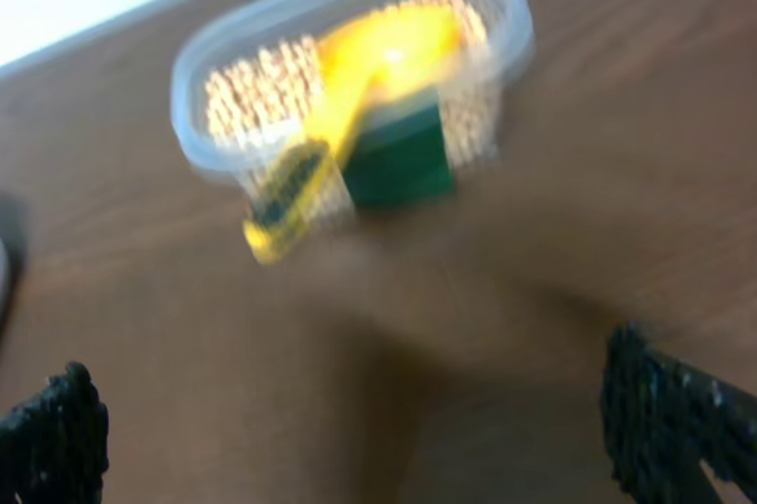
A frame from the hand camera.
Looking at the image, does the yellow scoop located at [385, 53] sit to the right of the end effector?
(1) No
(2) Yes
2
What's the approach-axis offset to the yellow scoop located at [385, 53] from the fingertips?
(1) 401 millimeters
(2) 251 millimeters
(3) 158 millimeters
3
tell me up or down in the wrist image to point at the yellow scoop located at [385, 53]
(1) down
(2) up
2
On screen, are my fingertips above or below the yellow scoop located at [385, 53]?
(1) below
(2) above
1
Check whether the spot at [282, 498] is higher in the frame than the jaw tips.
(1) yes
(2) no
2
